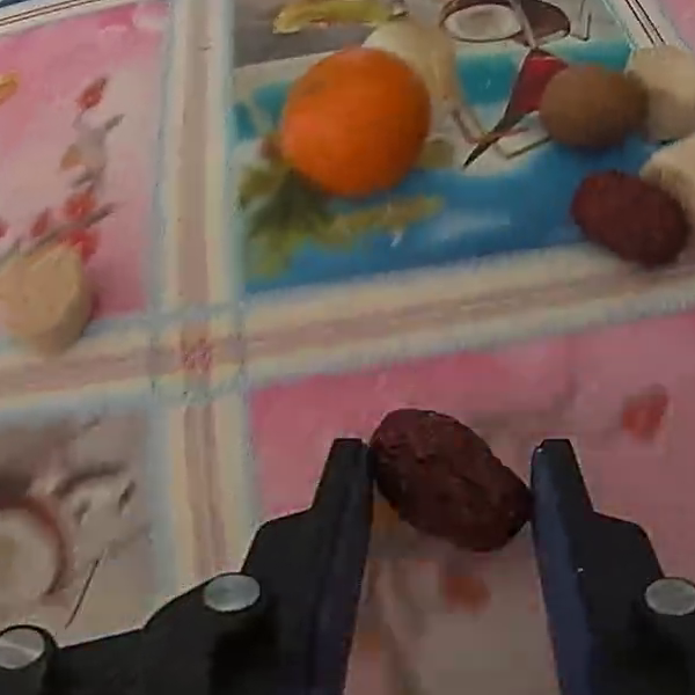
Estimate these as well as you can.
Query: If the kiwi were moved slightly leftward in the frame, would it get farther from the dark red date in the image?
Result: no
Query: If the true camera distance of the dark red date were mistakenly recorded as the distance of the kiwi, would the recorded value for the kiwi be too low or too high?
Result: too low
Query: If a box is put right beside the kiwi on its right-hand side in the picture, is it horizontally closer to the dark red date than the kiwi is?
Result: no
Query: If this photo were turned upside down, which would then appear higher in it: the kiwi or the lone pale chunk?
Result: the lone pale chunk
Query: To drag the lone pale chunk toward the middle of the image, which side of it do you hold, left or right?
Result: right
